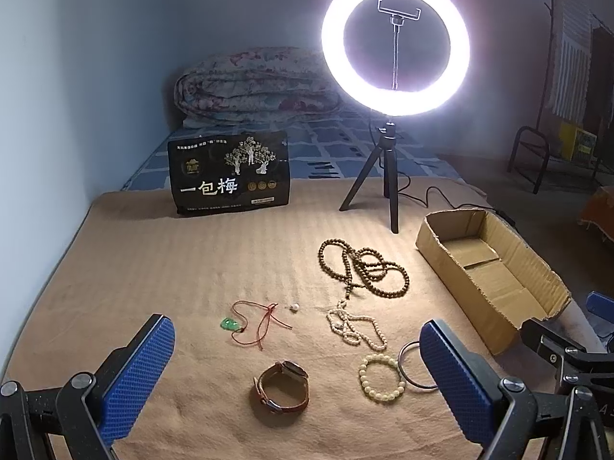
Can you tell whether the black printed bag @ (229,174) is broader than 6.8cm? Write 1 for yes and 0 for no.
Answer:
1
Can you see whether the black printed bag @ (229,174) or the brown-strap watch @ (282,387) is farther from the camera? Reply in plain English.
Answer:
Between the black printed bag @ (229,174) and the brown-strap watch @ (282,387), the more distant from the lens is the black printed bag.
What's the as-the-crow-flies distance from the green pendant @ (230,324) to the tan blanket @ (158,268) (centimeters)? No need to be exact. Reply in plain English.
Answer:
The real-world distance between the green pendant @ (230,324) and the tan blanket @ (158,268) is approximately 17cm.
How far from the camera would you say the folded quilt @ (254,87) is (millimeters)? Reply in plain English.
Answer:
The folded quilt @ (254,87) appears at a camera distance of 1106mm.
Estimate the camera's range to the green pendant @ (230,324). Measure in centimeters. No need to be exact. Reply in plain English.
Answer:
The green pendant @ (230,324) lies at roughly 37cm from the camera.
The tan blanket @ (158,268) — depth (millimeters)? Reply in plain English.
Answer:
Measured from the camera, the tan blanket @ (158,268) is 450mm away.
